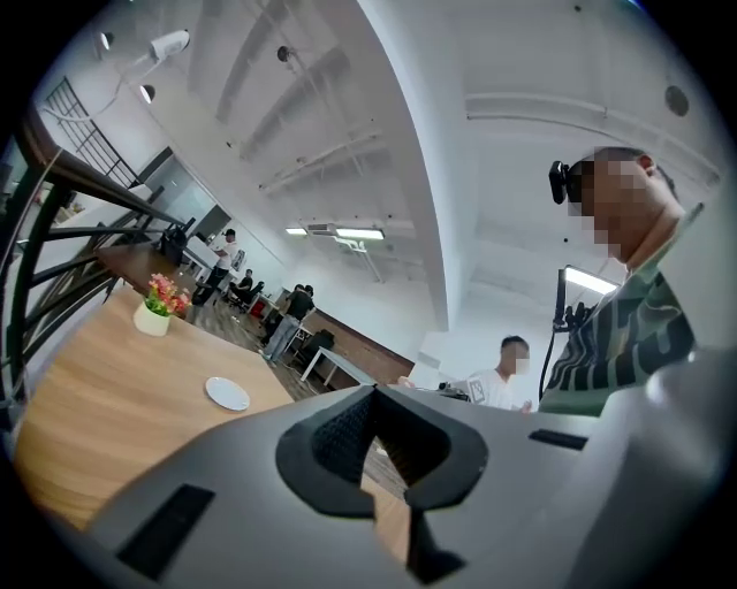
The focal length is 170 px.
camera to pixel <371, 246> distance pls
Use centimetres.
401.0 centimetres
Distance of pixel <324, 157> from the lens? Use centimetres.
251.1 centimetres
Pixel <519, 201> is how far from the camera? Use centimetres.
159.9 centimetres
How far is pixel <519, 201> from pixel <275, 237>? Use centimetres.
649.3 centimetres
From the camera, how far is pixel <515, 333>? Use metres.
2.431 metres
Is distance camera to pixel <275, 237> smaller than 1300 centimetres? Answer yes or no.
yes
